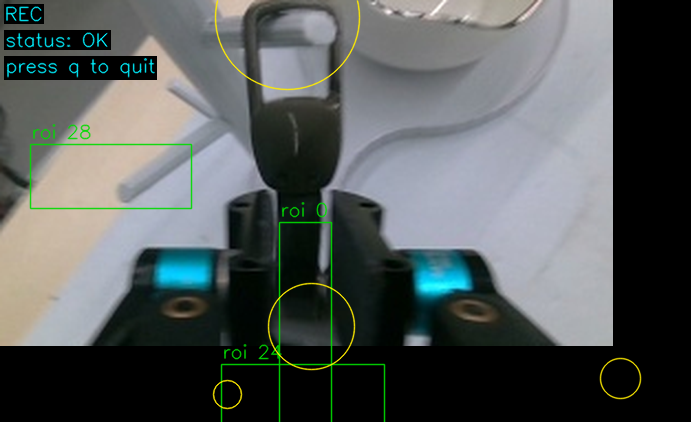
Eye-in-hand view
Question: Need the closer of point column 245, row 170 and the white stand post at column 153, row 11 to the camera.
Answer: the white stand post at column 153, row 11

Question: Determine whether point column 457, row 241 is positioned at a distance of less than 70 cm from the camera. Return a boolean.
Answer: true

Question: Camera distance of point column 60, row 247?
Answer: 33.4 cm

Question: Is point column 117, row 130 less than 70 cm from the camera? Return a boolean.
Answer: true

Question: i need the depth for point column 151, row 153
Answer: 34.8 cm

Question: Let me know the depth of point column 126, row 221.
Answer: 32.0 cm

